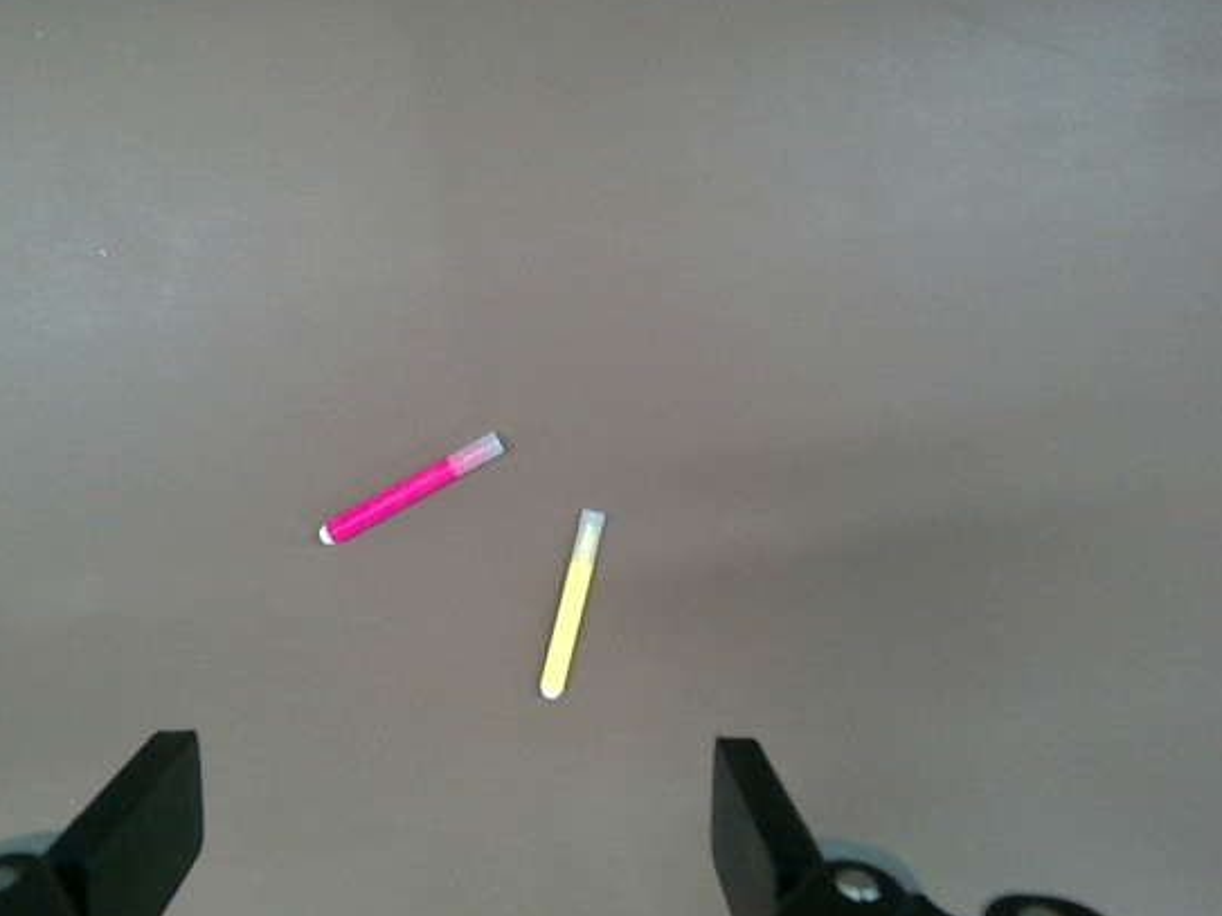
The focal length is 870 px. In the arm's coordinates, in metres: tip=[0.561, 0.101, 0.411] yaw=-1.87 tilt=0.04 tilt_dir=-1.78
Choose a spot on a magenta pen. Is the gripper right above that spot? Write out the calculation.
Magenta pen: at (484, 448)
Going straight down, the gripper lands at: (472, 461)
Error right in the picture ≈ 0.008 m
Error up in the picture ≈ 0.008 m
Picture right, in the arm's axes = (cos(yaw), sin(yaw)) = (cos(-1.87), sin(-1.87)) = (-0.295, -0.956)
Picture up, in the arm's axes = (-sin(yaw), cos(yaw)) = (0.956, -0.295)
Move = error right × picture right + error up × picture up = 0.008 × (-0.295, -0.956) + 0.008 × (0.956, -0.295) = (0.005, -0.010) m
New position = tip + move = (0.561, 0.101) + (0.005, -0.010) = (0.566, 0.091) m
Distance to move = √(0.005² + (-0.010)²) = 0.011 m
Lined up (within 0.02 m)? 0.011 < 0.02, so yes
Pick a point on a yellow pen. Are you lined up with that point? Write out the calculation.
Yellow pen: at (590, 527)
Going straight down, the gripper lands at: (472, 461)
Error right in the picture ≈ 0.078 m
Error up in the picture ≈ -0.047 m
Picture right, in the arm's axes = (cos(yaw), sin(yaw)) = (cos(-1.87), sin(-1.87)) = (-0.295, -0.956)
Picture up, in the arm's axes = (-sin(yaw), cos(yaw)) = (0.956, -0.295)
Move = error right × picture right + error up × picture up = 0.078 × (-0.295, -0.956) + (-0.047) × (0.956, -0.295) = (-0.068, -0.061) m
New position = tip + move = (0.561, 0.101) + (-0.068, -0.061) = (0.493, 0.040) m
Distance to move = √((-0.068)² + (-0.061)²) = 0.091 m
Lined up (within 0.02 m)? 0.091 ≥ 0.02, so no
